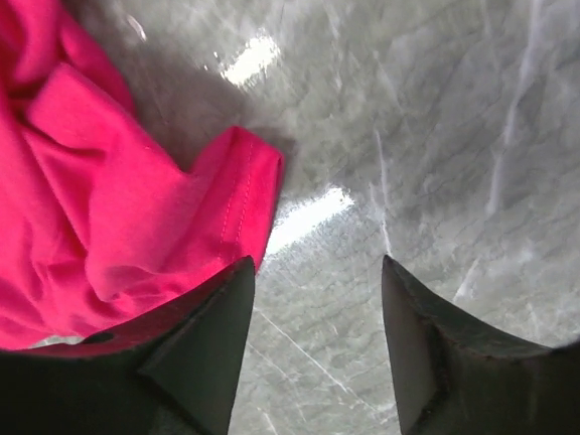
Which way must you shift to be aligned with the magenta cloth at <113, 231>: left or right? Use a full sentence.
The side of the gripper that the magenta cloth at <113, 231> is on is the left.
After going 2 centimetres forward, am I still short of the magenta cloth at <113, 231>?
no
